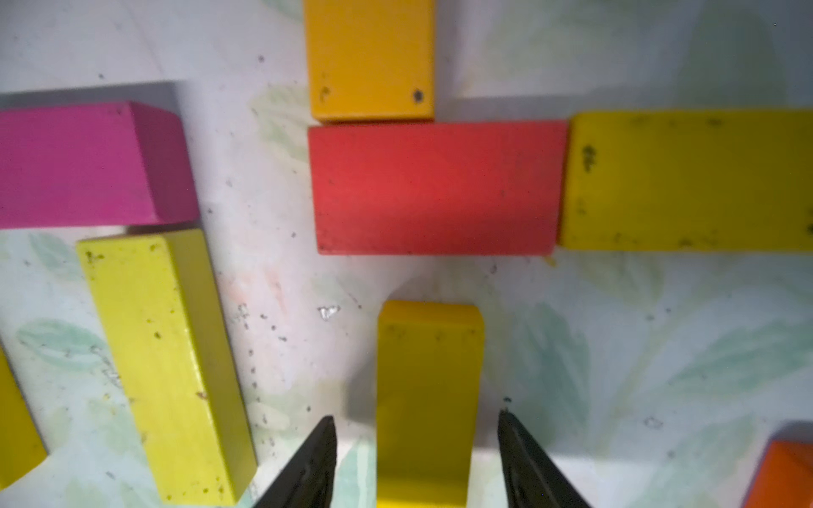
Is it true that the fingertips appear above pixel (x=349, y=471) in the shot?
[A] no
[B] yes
B

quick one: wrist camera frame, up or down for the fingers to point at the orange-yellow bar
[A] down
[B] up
B

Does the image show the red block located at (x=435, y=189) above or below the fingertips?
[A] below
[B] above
B

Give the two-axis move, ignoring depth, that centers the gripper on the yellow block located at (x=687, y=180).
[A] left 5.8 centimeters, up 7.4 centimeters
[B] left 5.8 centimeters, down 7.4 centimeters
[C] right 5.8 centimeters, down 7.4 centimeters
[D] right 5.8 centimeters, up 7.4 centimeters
D

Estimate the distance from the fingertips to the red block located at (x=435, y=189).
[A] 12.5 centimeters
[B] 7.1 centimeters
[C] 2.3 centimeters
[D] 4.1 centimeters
B

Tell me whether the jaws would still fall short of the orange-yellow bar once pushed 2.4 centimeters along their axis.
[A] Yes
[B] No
B

